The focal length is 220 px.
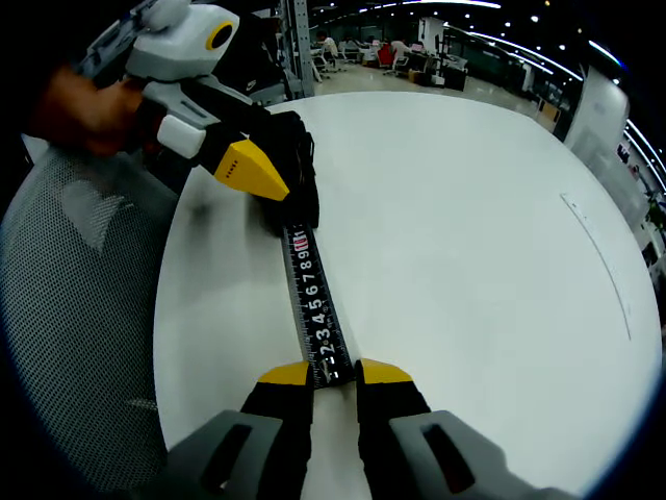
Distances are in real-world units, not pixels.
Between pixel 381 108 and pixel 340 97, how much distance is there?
0.119m

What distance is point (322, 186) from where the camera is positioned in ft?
0.710

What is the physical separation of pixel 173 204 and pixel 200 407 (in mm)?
249

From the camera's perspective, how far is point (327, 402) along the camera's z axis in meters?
0.112

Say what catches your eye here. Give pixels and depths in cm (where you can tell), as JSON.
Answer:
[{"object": "mesh chair", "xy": [79, 313]}, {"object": "blade", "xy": [314, 303], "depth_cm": 13.1}, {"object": "case", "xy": [295, 165], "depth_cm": 14.1}]

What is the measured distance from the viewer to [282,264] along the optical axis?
0.168m

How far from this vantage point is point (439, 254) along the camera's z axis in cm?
16.5

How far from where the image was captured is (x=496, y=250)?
165 mm

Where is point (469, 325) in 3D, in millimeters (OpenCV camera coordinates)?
(96, 48, 132)

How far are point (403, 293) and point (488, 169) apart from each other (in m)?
0.242

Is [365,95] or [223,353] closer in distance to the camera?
[223,353]

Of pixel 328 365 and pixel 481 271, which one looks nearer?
pixel 328 365

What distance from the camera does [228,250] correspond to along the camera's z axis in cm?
17.9

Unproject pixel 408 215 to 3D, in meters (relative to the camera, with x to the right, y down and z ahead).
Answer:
(0.066, -0.039, 0.190)

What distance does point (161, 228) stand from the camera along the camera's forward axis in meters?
0.210

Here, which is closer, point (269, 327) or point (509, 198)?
point (269, 327)

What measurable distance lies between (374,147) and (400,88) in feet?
11.978

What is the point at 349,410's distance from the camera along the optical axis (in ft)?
0.357
